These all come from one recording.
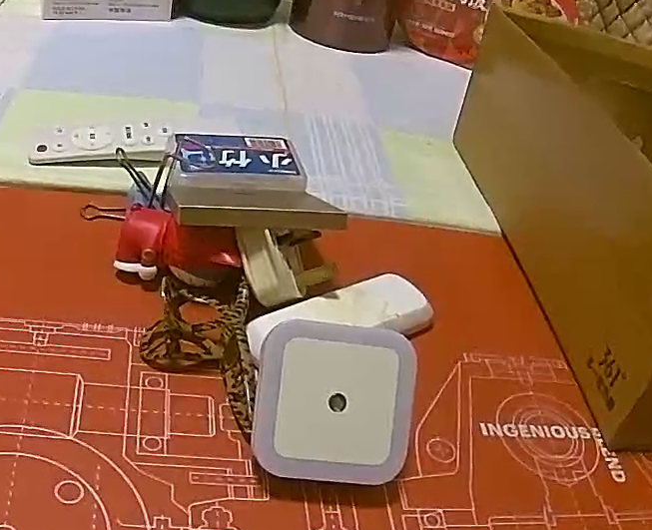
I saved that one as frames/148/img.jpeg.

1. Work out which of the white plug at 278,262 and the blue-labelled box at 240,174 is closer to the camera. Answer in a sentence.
Of the two, the white plug at 278,262 and the blue-labelled box at 240,174, the one nearest the camera is the white plug.
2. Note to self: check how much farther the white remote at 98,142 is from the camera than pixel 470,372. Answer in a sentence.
The depth of the white remote at 98,142 minus the depth of pixel 470,372 comes out to 85 mm.
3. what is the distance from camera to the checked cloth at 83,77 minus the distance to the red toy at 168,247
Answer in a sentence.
The front-to-back separation from the red toy at 168,247 back to the checked cloth at 83,77 is 204 mm.
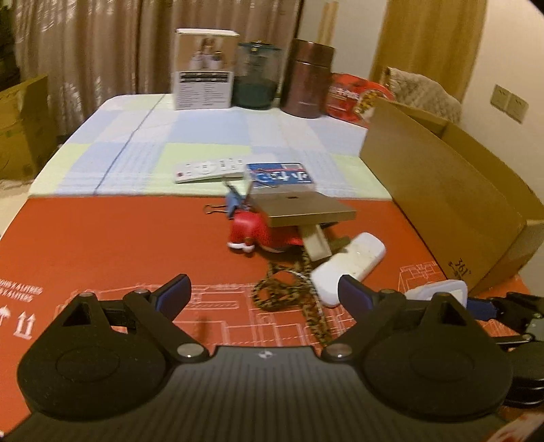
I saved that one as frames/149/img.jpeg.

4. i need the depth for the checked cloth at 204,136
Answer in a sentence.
The checked cloth at 204,136 has a depth from the camera of 430 mm.
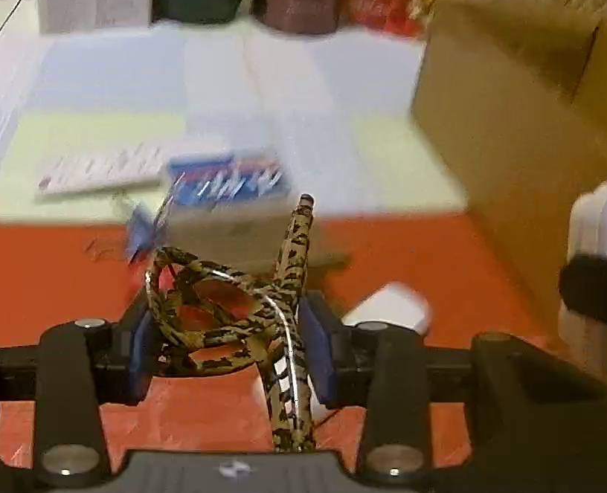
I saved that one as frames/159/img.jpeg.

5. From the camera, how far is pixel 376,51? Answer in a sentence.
Pixel 376,51 appears at a camera distance of 630 mm.
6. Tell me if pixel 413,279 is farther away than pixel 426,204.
No.
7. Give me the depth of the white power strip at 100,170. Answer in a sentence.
The white power strip at 100,170 lies at roughly 372 mm from the camera.
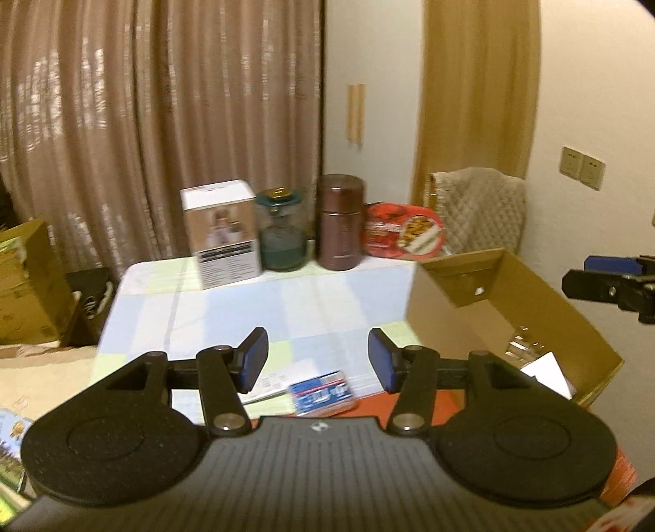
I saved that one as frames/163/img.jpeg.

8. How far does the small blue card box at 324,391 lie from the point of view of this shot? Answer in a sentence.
The depth at the small blue card box at 324,391 is 383 mm.
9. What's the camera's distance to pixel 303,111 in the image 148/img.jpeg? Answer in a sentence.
The camera sees pixel 303,111 in the image 148/img.jpeg at a depth of 612 mm.
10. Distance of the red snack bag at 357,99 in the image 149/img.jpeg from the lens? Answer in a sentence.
The red snack bag at 357,99 in the image 149/img.jpeg appears at a camera distance of 591 mm.
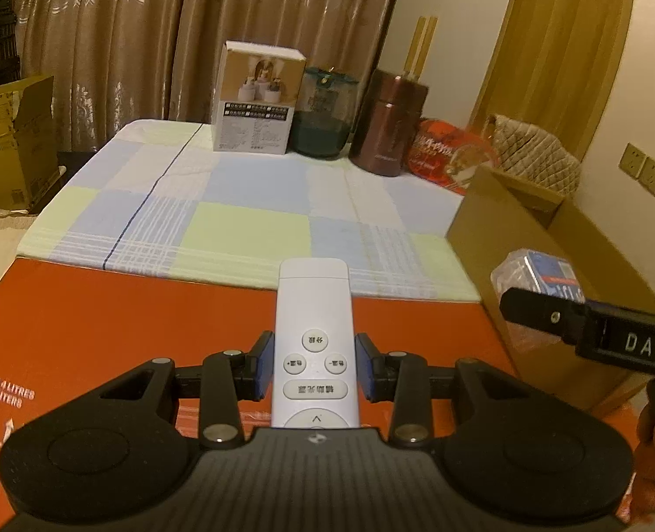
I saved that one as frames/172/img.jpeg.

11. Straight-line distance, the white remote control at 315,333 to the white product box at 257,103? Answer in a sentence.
The distance of the white remote control at 315,333 from the white product box at 257,103 is about 460 mm.
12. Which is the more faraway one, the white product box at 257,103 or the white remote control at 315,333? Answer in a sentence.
Of the white product box at 257,103 and the white remote control at 315,333, the one farther from the camera is the white product box.
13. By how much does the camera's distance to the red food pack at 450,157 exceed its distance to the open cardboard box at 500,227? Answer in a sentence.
Taking the open cardboard box at 500,227 as the reference, the red food pack at 450,157 is farther away by 258 mm.
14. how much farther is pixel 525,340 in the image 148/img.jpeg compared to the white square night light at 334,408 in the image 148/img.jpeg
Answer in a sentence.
Depth-wise, pixel 525,340 in the image 148/img.jpeg exceeds the white square night light at 334,408 in the image 148/img.jpeg by 134 mm.
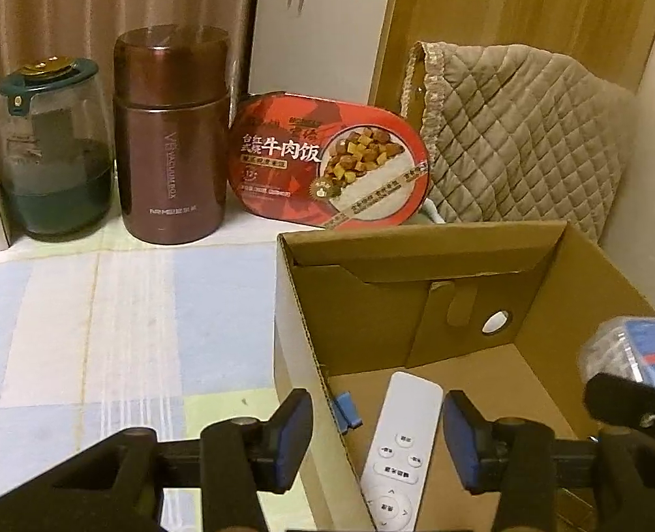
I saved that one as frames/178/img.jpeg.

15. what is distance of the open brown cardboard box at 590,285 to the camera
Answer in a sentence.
The distance between the lens and the open brown cardboard box at 590,285 is 306 mm.
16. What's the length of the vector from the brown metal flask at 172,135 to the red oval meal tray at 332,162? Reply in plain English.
Straight-line distance, the brown metal flask at 172,135 to the red oval meal tray at 332,162: 161 mm.
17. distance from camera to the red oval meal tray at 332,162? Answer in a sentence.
The estimated depth of the red oval meal tray at 332,162 from the camera is 479 mm.
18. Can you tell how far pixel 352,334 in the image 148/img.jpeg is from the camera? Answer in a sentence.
The depth of pixel 352,334 in the image 148/img.jpeg is 306 mm.
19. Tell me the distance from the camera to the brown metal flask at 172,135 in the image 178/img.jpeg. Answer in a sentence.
The brown metal flask at 172,135 in the image 178/img.jpeg has a depth from the camera of 402 mm.
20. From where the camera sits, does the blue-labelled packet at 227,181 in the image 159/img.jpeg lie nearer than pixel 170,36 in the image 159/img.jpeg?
Yes.
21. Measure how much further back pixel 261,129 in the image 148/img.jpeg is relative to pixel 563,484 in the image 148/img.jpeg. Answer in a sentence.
Subtracting the depth of pixel 563,484 in the image 148/img.jpeg from that of pixel 261,129 in the image 148/img.jpeg gives 228 mm.
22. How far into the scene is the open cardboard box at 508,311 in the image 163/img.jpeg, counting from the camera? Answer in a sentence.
The distance between the lens and the open cardboard box at 508,311 in the image 163/img.jpeg is 525 mm.
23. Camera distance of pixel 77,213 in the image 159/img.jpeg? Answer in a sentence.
From the lens, pixel 77,213 in the image 159/img.jpeg is about 356 mm away.
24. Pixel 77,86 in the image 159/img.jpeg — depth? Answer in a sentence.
Relative to the camera, pixel 77,86 in the image 159/img.jpeg sits at a depth of 473 mm.
